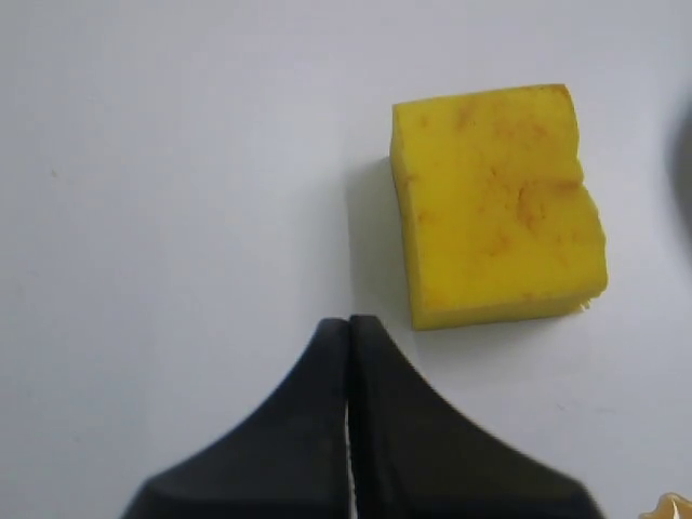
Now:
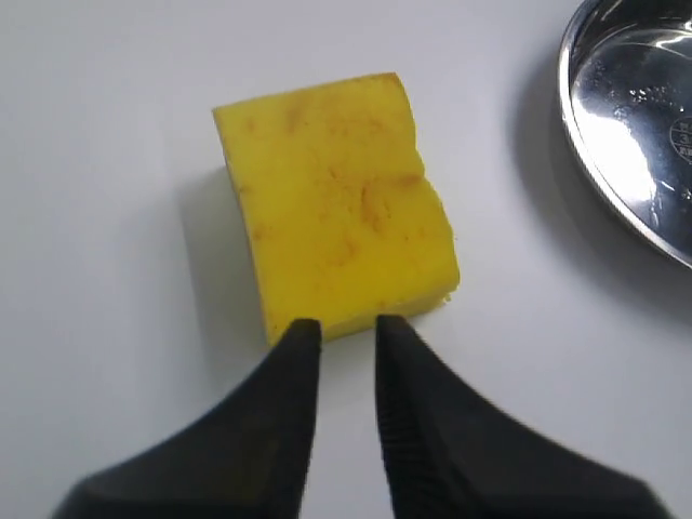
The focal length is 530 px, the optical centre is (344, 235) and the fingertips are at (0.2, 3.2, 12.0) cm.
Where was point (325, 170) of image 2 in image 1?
[487, 168]
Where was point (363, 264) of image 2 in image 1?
[514, 257]
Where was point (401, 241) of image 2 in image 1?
[553, 241]
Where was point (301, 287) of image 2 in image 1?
[455, 269]
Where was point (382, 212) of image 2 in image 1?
[537, 212]
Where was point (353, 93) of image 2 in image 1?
[521, 100]
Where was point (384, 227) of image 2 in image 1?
[537, 226]
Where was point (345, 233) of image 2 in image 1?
[500, 227]
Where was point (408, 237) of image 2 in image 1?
[560, 238]
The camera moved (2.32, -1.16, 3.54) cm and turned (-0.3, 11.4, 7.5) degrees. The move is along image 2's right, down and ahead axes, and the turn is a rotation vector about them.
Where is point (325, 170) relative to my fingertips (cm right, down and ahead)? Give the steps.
In image 1: (487, 168)
Lens distortion: small
With the camera's turn undone = (487, 168) rotated by (0.3, -11.4, -7.5) degrees = (369, 157)
Shift in x = 369 - 325 = 44 px
Pixels from centre = 369 - 344 = 25 px
Depth = (focal length × move right - pixels from centre × move ahead) / shift = (530 × 2.32 - 25 × 3.54) / 44 = (1229.6 - 88.5) / 44 = 1141.1 / 44 = 25.9 cm
Right of the camera = (x - centre x) × depth / focal length = (325 - 344) × 25.9 / 530 = -0.9 cm
Down from the camera = (y - centre y) × depth / focal length = (170 - 235) × 25.9 / 530 = -3.2 cm
From the fingertips = (right, down, depth) - fingertips = (-0.9, -3.2, 25.9) - (0.2, 3.2, 12.0) = (-1.1, -6.4, 13.9) cm
Would the fingertips close on that exact spot? no
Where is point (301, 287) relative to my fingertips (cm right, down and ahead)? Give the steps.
In image 1: (455, 269)
Lens distortion: small
With the camera's turn undone = (455, 269) rotated by (0.3, -11.4, -7.5) degrees = (351, 258)
Shift in x = 351 - 301 = 50 px
Pixels from centre = 351 - 344 = 7 px
Depth = (focal length × move right - pixels from centre × move ahead) / shift = (530 × 2.32 - 7 × 3.54) / 50 = (1229.6 - 24.78) / 50 = 1204.82 / 50 = 24.1 cm
Right of the camera = (x - centre x) × depth / focal length = (301 - 344) × 24.1 / 530 = -2.0 cm
Down from the camera = (y - centre y) × depth / focal length = (287 - 235) × 24.1 / 530 = 2.4 cm
From the fingertips = (right, down, depth) - fingertips = (-2.0, 2.4, 24.1) - (0.2, 3.2, 12.0) = (-2.2, -0.8, 12.1) cm
Would the fingertips close on that exact spot? no
